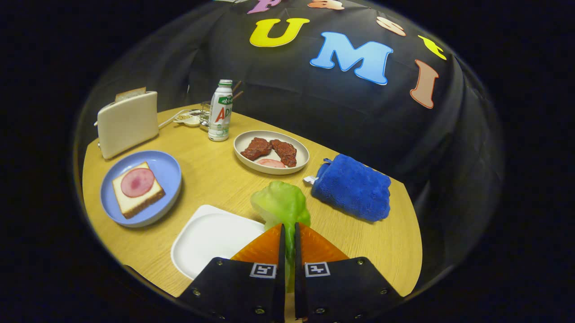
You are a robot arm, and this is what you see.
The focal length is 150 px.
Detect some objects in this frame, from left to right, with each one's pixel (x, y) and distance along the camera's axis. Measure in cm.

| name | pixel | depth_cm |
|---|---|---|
| white bottle | [221, 106] | 32.5 |
| white oval plate | [241, 142] | 39.6 |
| brown meat piece | [258, 147] | 38.1 |
| pink ham slice | [268, 162] | 35.1 |
| brown meat piece | [287, 152] | 39.5 |
| blue towel | [344, 183] | 27.2 |

